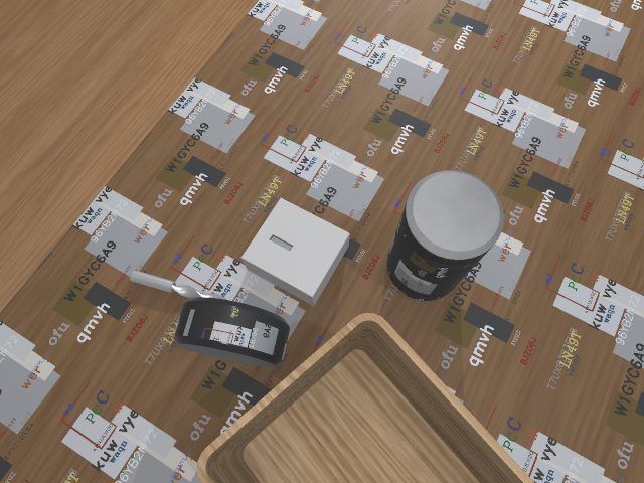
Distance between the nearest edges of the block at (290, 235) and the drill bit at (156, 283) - 33 millimeters
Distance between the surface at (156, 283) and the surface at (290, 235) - 127 millimeters
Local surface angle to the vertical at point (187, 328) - 53 degrees
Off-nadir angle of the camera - 21 degrees
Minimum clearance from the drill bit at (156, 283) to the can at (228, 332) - 12 millimeters
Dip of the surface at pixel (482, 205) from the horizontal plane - 0 degrees
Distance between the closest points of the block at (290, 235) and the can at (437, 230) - 37 millimeters
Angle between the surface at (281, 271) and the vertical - 89 degrees
